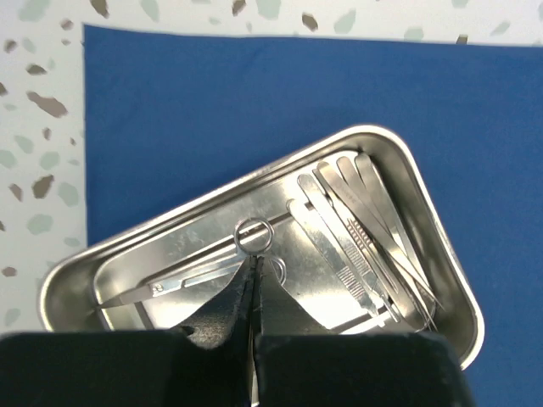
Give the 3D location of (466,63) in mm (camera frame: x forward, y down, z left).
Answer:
(230, -101, -133)

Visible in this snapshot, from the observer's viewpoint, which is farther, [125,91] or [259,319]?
[125,91]

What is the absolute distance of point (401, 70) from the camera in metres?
0.230

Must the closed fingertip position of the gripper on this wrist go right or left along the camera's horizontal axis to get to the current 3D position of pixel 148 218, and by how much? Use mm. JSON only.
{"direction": "left", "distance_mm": 83}

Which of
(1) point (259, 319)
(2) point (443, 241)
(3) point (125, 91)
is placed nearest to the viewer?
(1) point (259, 319)

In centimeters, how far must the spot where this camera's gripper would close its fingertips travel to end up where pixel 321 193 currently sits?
9.6

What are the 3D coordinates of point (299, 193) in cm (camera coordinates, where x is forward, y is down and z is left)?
(23.3, -0.9, -1.6)

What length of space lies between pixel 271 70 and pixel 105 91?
11.7cm

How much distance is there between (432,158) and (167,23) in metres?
0.212

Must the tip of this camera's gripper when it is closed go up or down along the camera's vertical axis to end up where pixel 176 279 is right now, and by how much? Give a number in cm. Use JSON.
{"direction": "down", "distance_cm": 2.9}

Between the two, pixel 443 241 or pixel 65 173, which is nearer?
pixel 443 241

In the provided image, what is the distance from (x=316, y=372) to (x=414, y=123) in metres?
0.233

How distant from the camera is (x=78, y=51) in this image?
0.777 feet

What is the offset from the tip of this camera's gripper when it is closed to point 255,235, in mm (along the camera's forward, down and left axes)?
(87, -4, 7)

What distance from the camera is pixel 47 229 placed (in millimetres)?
242

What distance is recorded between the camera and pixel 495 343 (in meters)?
0.236

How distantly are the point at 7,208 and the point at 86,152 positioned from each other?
7.7 cm

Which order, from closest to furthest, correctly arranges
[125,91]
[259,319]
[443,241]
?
[259,319]
[443,241]
[125,91]

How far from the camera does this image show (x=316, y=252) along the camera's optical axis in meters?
0.235

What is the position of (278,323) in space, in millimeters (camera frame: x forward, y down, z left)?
(77, 27, 0)

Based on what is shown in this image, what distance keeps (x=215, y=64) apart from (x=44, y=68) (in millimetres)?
126

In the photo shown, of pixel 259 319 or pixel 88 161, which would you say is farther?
pixel 88 161

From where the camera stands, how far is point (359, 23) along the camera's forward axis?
0.235 meters

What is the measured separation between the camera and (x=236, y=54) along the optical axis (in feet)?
0.757

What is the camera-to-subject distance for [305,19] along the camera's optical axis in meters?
0.235

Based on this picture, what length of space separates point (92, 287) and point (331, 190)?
18.7 cm

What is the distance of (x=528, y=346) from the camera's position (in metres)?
0.236
